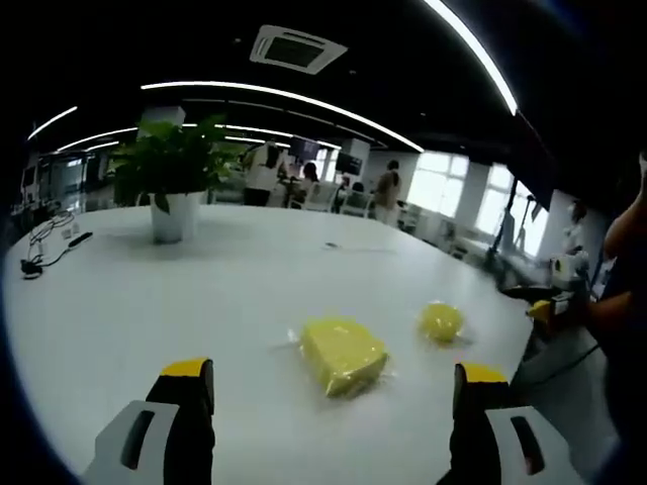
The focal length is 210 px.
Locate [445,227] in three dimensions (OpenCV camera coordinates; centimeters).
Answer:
(252.6, -79.0, 435.6)

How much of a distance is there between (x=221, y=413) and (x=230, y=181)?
10.521ft

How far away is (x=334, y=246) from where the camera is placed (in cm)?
68.3

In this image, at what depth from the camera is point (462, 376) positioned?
0.083 metres

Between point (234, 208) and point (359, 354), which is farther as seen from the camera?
point (234, 208)

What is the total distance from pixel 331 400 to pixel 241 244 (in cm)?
45.2

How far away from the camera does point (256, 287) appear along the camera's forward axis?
0.359 meters

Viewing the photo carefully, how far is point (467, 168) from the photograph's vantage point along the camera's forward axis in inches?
155.00

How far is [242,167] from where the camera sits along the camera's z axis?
2.404 metres

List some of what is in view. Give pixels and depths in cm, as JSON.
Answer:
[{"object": "white table", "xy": [152, 303], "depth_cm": 23.1}, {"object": "rectangular yellow silicone block", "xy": [343, 356], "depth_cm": 20.5}]

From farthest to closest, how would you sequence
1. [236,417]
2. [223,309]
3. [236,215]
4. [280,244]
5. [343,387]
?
[236,215] > [280,244] > [223,309] > [343,387] > [236,417]

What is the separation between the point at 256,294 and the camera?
34.0 centimetres

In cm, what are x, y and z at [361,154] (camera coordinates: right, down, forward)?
(82.6, -327.8, 584.0)

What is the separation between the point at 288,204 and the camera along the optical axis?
3.059 metres

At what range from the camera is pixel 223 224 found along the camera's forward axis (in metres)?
0.644

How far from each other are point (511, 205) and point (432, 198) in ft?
14.305

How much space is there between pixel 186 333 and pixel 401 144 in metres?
6.357
